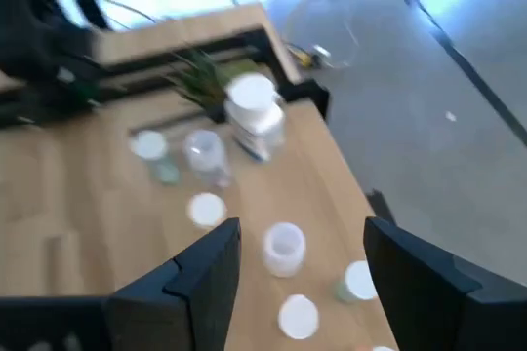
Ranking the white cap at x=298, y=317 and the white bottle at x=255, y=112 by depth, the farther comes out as the white bottle.
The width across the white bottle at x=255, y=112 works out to 2 inches.
